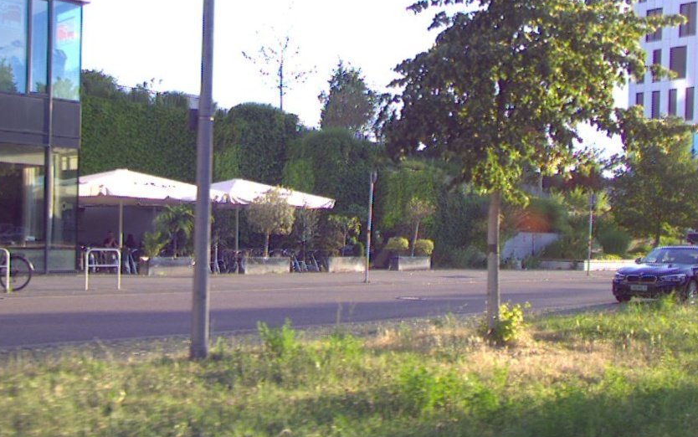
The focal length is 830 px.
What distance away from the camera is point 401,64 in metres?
10.8

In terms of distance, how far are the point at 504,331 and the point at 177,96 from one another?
1215 inches

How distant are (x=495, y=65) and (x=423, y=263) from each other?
22.9m

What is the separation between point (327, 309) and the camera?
1583cm

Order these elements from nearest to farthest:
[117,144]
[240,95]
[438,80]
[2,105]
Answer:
[438,80] < [2,105] < [117,144] < [240,95]

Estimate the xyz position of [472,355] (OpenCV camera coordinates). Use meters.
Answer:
(1.28, 1.42, 9.22)

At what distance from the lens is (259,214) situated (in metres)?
26.8

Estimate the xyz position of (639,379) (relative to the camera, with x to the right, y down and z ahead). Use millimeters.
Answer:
(2690, 1469, 8378)

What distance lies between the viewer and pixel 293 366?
7.43 metres

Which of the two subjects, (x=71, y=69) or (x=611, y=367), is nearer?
(x=611, y=367)

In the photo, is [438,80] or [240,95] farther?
[240,95]

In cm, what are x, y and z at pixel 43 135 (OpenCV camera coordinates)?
(-767, -203, 2002)

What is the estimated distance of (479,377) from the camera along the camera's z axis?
791 centimetres

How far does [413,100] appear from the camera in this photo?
31.8 feet

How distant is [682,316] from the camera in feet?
47.1

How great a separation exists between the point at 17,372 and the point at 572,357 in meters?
6.25

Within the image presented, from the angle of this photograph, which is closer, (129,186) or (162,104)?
(129,186)

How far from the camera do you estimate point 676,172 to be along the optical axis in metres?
47.4

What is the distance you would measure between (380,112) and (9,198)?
17.0 m

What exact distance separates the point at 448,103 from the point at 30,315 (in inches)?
277

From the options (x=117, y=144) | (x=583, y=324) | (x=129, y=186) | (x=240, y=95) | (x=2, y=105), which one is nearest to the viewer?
(x=583, y=324)

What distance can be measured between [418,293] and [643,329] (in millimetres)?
9054

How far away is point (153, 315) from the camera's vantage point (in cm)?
1341
